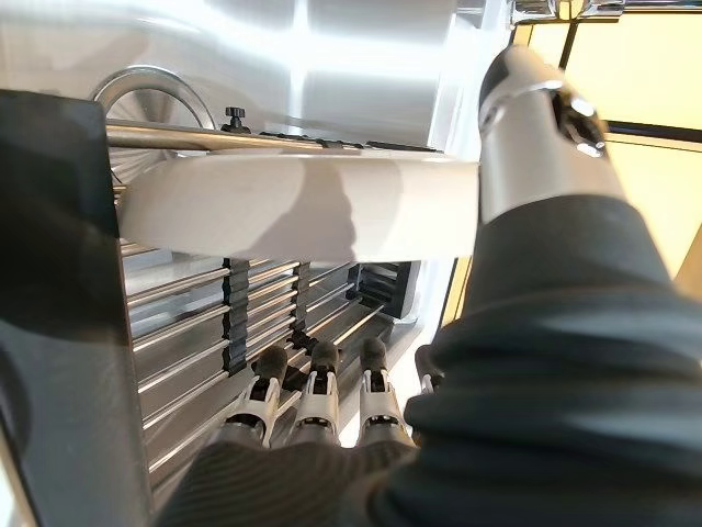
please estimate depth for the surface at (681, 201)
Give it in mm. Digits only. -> 377
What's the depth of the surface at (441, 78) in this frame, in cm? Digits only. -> 33.8
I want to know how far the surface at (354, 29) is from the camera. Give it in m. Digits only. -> 0.360
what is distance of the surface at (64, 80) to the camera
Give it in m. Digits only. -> 0.270
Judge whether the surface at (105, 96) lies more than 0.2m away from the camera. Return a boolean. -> True
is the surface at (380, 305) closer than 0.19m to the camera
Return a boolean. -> False
